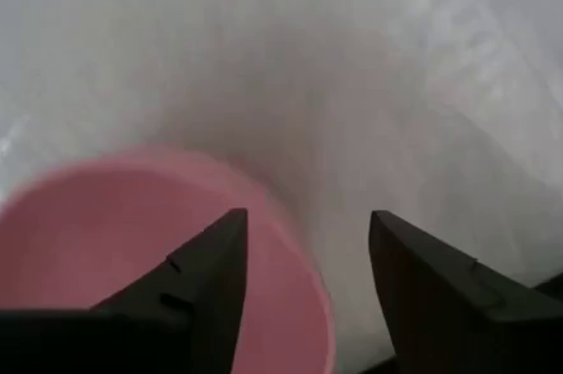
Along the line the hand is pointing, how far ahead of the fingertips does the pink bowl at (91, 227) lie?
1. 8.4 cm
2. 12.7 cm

1. 8.4 cm

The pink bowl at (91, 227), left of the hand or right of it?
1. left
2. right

1. left

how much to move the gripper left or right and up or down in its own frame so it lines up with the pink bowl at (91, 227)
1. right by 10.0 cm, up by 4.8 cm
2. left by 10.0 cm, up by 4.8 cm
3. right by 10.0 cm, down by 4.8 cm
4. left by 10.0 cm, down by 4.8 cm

4. left by 10.0 cm, down by 4.8 cm

